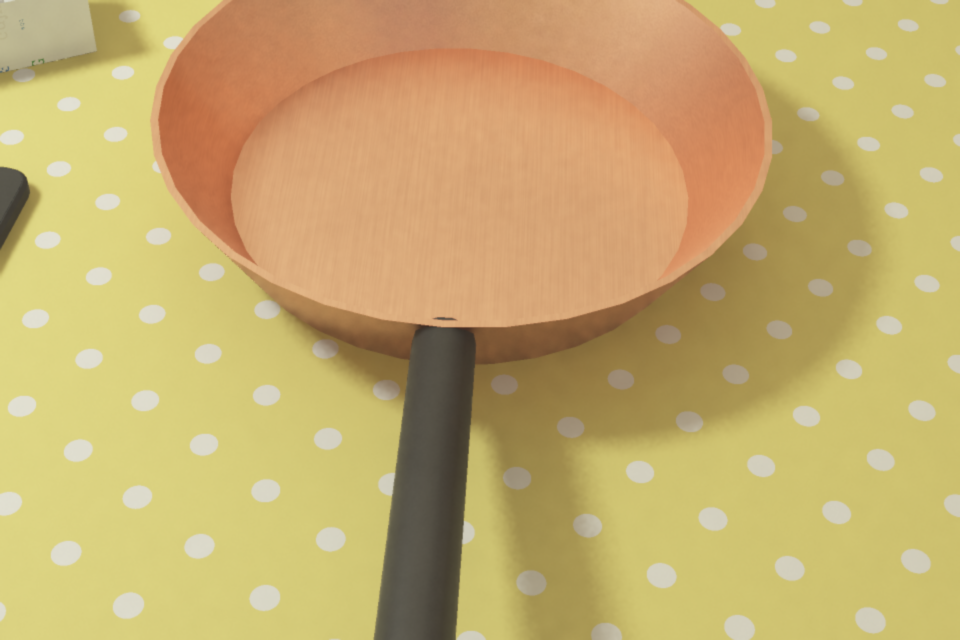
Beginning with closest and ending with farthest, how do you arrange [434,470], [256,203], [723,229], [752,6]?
[434,470], [723,229], [256,203], [752,6]

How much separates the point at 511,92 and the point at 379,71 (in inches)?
2.34

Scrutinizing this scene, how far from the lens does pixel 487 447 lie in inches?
20.74

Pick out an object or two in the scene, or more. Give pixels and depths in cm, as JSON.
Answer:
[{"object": "pan", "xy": [458, 197], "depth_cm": 61.1}]

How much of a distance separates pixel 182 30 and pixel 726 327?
0.291 m

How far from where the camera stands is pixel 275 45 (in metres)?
0.646

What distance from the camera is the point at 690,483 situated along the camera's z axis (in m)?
0.519

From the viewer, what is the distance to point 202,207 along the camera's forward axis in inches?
22.24

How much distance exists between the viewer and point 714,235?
0.557 metres

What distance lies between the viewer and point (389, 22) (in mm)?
672

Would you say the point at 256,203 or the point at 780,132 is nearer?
the point at 256,203

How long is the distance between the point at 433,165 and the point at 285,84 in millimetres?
80

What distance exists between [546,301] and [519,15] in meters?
0.165

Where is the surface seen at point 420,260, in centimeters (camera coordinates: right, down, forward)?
(-2.3, -2.3, 58.5)

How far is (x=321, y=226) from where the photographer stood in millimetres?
596

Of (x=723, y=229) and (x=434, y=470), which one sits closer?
(x=434, y=470)

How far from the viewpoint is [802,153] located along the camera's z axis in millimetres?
645

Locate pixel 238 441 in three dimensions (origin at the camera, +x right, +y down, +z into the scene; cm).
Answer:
(-8.4, 4.2, 52.5)
